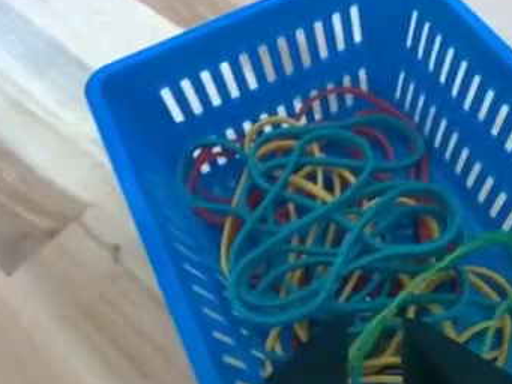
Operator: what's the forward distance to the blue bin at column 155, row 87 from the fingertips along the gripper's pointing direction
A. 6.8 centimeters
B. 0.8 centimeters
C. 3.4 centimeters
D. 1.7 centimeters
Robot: A
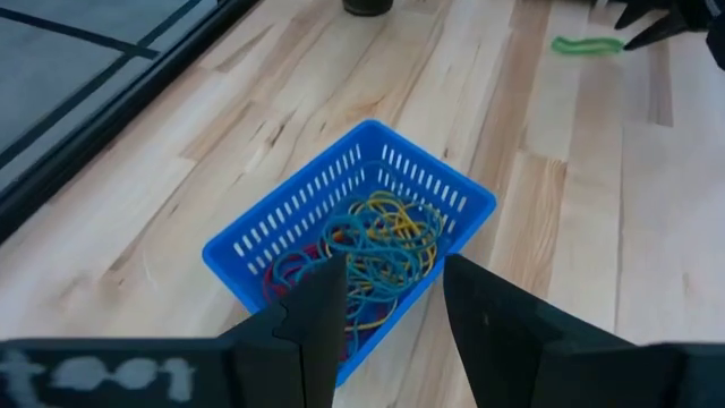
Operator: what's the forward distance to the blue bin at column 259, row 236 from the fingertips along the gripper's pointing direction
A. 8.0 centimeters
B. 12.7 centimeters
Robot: B
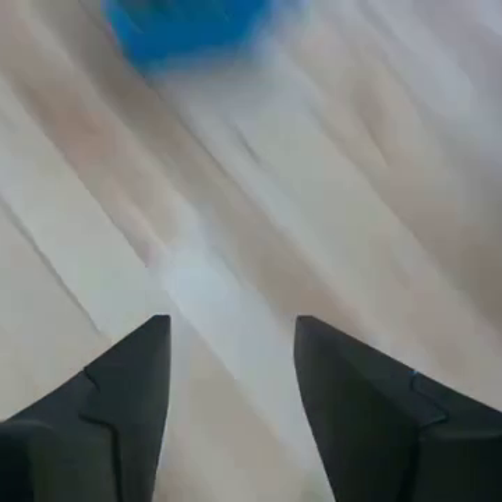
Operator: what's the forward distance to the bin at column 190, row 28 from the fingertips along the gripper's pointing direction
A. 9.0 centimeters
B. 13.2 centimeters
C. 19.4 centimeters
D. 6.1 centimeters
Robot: C
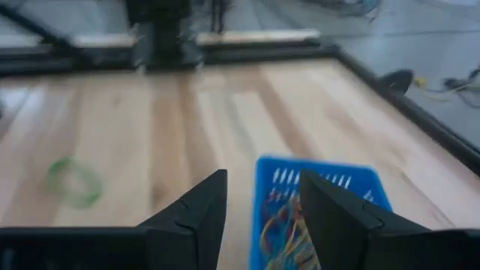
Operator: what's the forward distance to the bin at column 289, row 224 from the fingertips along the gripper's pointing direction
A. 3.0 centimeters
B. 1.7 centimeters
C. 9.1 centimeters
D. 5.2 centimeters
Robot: C
